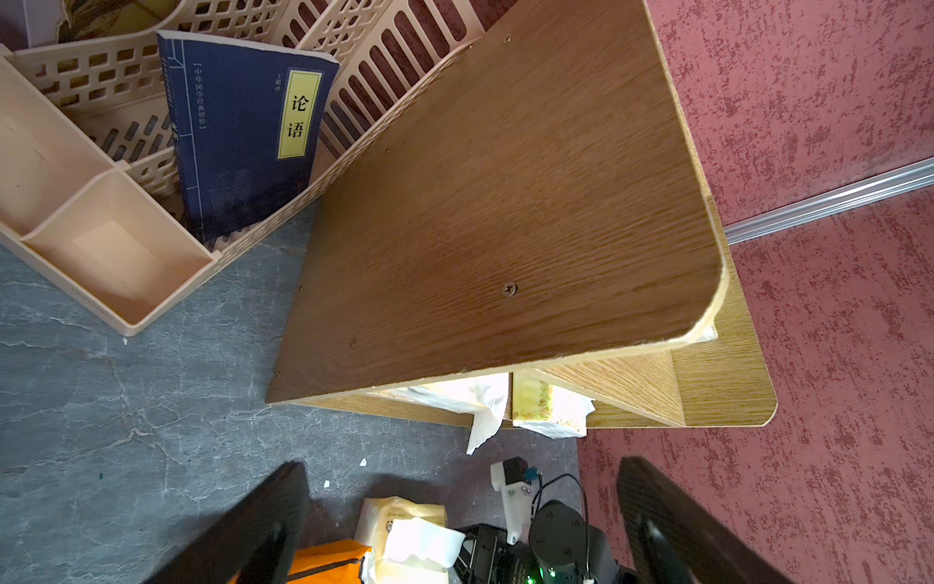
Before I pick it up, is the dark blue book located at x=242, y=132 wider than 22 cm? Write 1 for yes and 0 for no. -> 0
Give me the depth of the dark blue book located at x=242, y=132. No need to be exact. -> approx. 29 cm
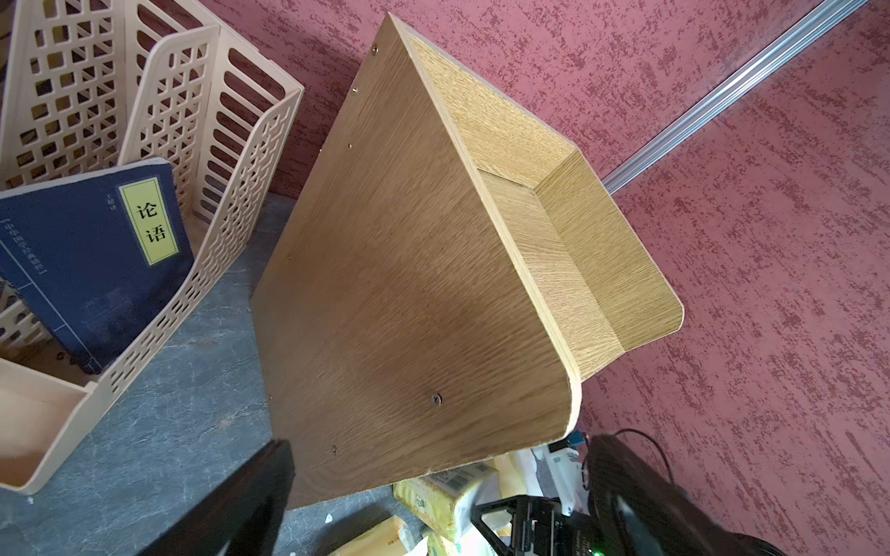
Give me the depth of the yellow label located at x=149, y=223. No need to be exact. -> approx. 31 cm
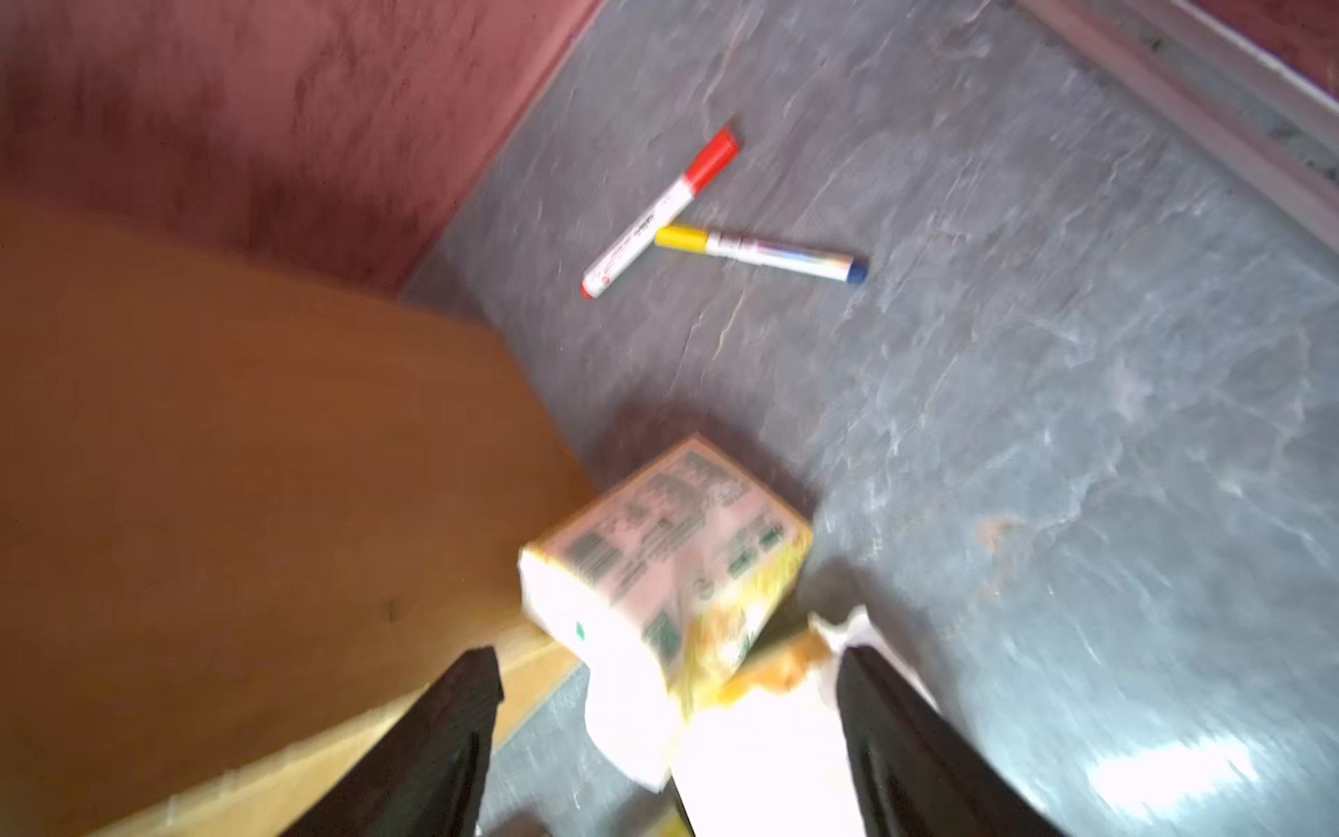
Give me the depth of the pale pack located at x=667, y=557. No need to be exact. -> approx. 21 cm
